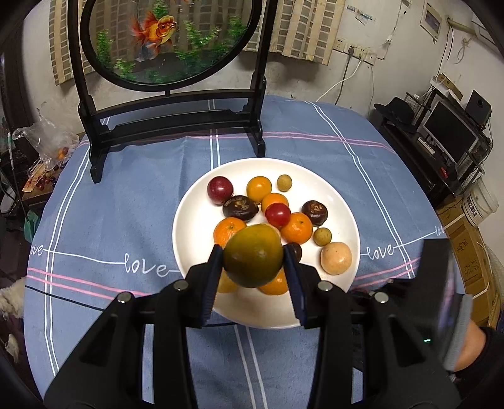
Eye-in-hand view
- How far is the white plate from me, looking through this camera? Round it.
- Approx. 8 in.
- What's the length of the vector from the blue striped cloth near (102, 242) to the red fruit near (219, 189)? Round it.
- Approx. 8 in.
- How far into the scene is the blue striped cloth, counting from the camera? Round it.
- Approx. 9 in.
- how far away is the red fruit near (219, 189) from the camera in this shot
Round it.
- Approx. 10 in.
